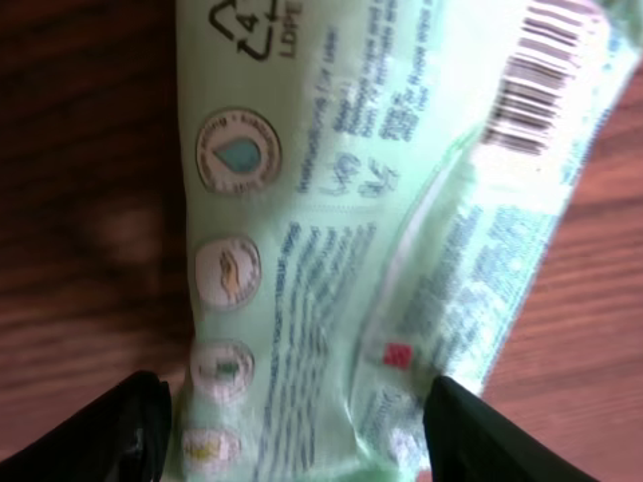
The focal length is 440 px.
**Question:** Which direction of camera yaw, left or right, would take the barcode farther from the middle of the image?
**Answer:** Left

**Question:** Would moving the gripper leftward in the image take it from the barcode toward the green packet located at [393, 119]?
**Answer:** Yes

